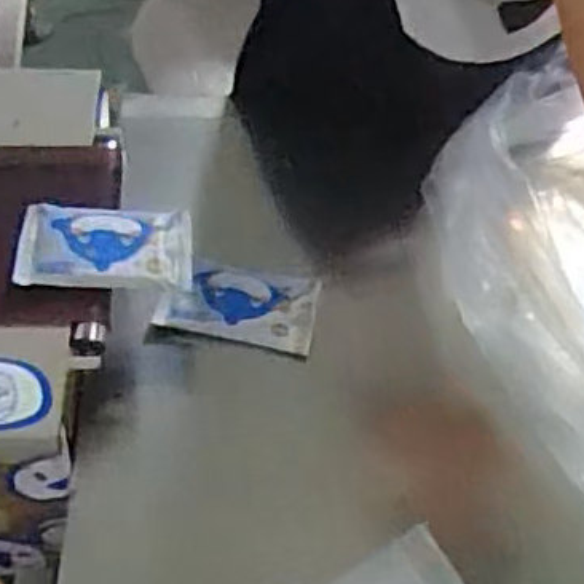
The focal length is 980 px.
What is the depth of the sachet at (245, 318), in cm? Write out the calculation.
Endpoints: (161, 296), (314, 326)
Real size ≈ 14.4 cm
Size in pixels = sqrt((314 - 161)^2 + (326 - 296)^2) = 156 px
Distance from the camera = focal length * real size / size in pixels = 980 * 14.4 / 156 = 90.5 cm
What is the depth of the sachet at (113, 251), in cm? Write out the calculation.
Endpoints: (16, 245), (193, 253)
Real size ≈ 14.9 cm
Size in pixels = sqrt((193 - 16)^2 + (253 - 245)^2) = 177 px
Distance from the camera = focal length * real size / size in pixels = 980 * 14.9 / 177 = 82.5 cm
